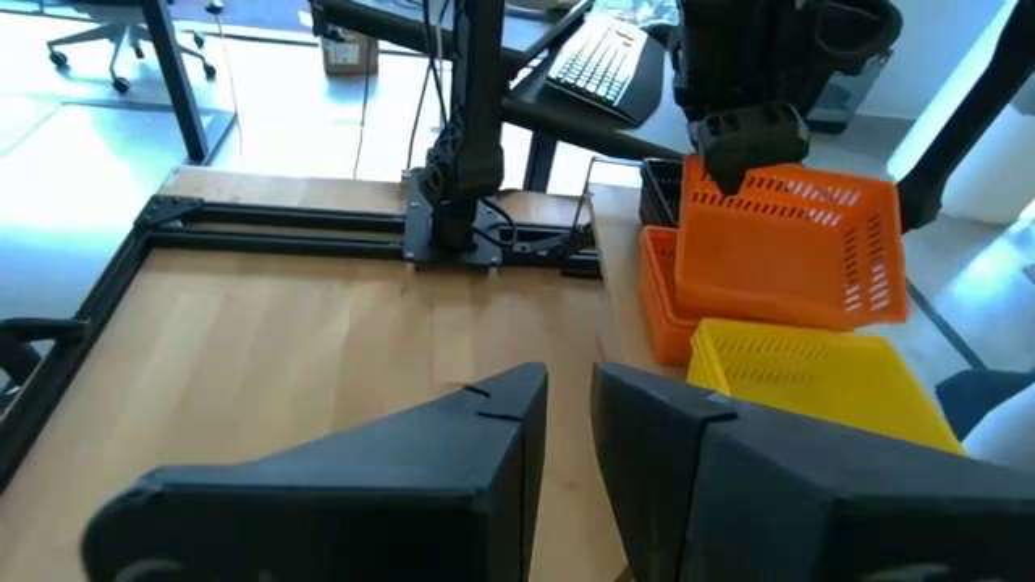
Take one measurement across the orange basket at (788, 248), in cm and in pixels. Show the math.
Real span ≈ 16.6 cm
Opposite edges: (679, 234), (901, 255)
Span in pixels = √((901 − 679)² + (255 − 234)²) = 223 px
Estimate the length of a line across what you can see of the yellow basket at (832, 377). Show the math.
Real span ≈ 16.7 cm
Opposite edges: (692, 338), (927, 398)
Span in pixels = √((927 − 692)² + (398 − 338)²) = 243 px
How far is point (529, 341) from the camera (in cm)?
64.5
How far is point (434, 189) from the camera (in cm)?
63.9
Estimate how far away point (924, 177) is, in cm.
69.7
